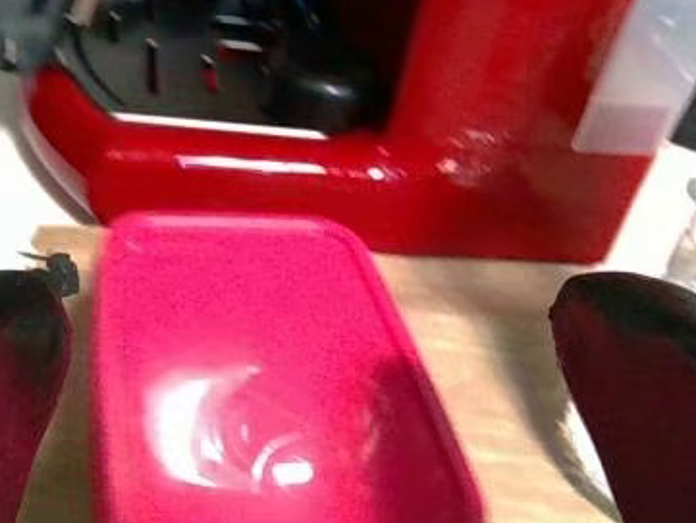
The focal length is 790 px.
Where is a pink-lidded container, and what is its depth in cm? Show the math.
Position in the image: (288, 493)
Edges: (93, 450), (459, 450)
Apparent size = 459 - 93 = 366 px
Physical size: about 6.2 cm
Depth = focal length * physical size / apparent size = 790 * 6.2 / 366 = 13.4 cm
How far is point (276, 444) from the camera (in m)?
0.132
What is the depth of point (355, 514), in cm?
12.2
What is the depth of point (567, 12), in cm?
24.2
